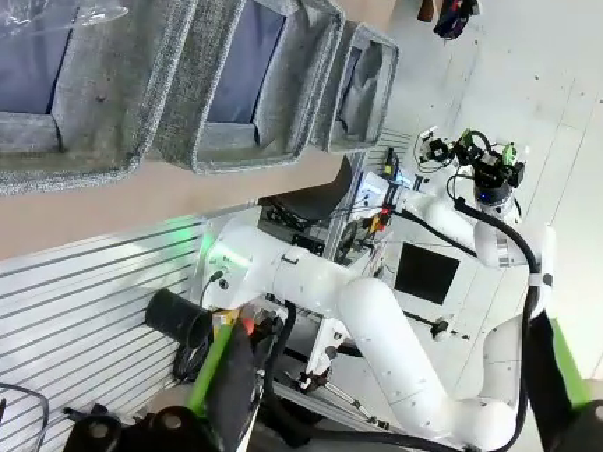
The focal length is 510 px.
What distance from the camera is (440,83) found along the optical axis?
363.8cm

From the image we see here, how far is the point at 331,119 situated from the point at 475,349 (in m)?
3.42

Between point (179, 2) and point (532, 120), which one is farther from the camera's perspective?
point (532, 120)

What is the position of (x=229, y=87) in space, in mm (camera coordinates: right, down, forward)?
(-90, -169, 603)

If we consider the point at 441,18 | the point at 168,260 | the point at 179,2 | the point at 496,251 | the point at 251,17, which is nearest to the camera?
the point at 179,2

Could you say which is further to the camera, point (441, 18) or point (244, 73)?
point (441, 18)

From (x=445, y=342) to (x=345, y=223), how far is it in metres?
2.15

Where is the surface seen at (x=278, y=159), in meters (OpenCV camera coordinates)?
(-0.030, -0.085, 0.650)

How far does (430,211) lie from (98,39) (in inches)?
73.59

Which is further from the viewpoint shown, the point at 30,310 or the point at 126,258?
the point at 126,258

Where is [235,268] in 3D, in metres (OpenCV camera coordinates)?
(-0.135, 0.086, 1.018)

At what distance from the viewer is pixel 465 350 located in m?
3.75

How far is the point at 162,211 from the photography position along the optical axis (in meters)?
0.59

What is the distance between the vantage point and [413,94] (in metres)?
3.72

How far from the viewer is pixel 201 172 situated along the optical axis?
480mm

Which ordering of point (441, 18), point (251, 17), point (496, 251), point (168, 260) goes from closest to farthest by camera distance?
1. point (251, 17)
2. point (168, 260)
3. point (496, 251)
4. point (441, 18)

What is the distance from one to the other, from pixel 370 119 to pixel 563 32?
3.12 m

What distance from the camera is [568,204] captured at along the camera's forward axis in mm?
3389

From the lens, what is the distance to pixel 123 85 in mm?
376

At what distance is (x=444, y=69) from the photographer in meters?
3.61

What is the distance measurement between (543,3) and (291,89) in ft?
11.43

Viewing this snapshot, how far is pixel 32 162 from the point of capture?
0.33m

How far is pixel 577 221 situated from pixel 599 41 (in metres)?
1.39
